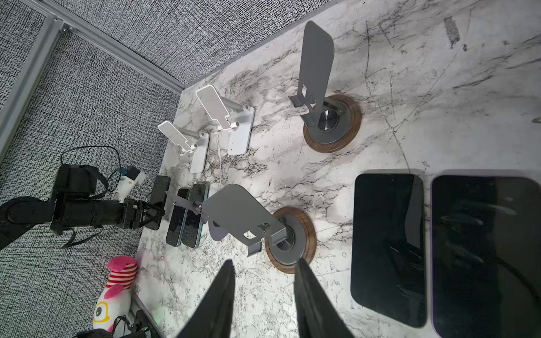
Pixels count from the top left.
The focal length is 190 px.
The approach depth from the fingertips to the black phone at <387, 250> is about 9.3 cm.
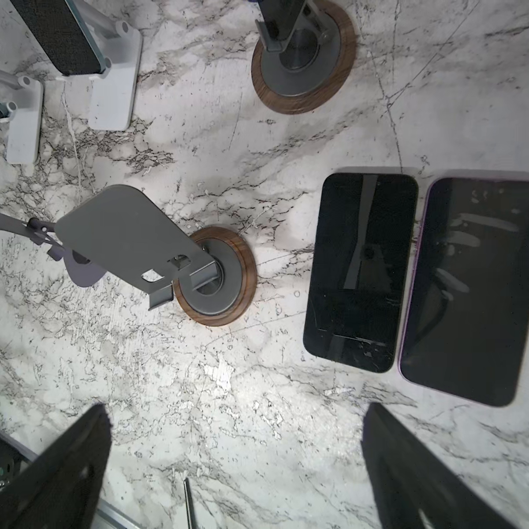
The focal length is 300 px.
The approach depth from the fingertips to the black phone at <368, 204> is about 17.2 cm.
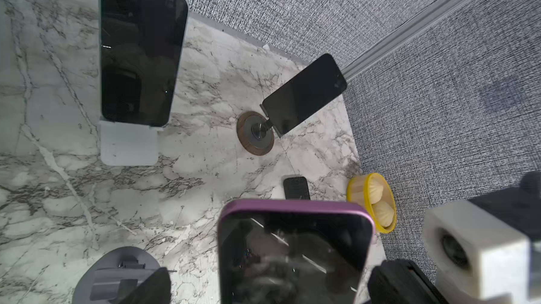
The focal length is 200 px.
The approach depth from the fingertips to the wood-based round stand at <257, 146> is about 32.0 cm.
